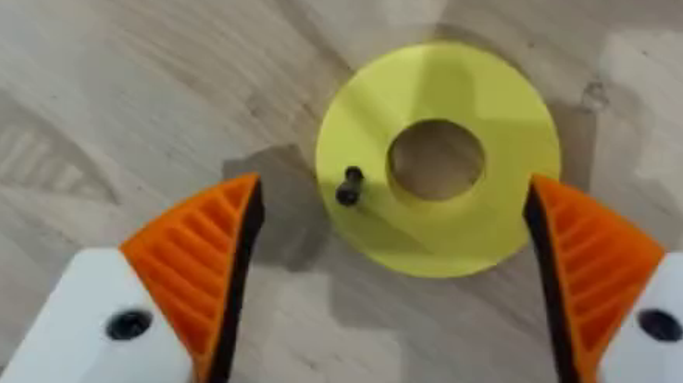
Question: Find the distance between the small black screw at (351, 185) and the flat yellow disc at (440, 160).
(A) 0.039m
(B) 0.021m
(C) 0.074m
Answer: (A)

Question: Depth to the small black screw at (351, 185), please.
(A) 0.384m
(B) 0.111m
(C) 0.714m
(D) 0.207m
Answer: (D)

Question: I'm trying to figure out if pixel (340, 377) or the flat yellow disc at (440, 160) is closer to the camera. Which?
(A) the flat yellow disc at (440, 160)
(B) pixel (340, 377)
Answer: (A)

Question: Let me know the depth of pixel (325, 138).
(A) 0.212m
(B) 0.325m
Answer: (A)

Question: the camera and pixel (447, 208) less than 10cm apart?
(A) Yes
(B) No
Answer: (B)

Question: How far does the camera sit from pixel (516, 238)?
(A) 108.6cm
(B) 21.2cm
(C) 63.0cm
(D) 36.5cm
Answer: (B)

